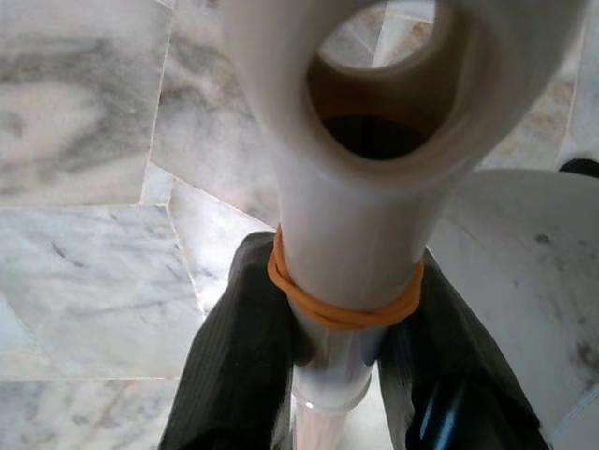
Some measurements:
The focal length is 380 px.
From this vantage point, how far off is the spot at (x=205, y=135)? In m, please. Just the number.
0.633
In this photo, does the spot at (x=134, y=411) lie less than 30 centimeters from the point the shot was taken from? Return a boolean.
False
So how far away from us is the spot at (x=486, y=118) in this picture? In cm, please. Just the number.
6.0
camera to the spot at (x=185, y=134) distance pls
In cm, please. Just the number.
63.4
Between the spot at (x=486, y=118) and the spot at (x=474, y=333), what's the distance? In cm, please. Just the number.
3.5
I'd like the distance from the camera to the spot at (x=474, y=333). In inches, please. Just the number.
2.5
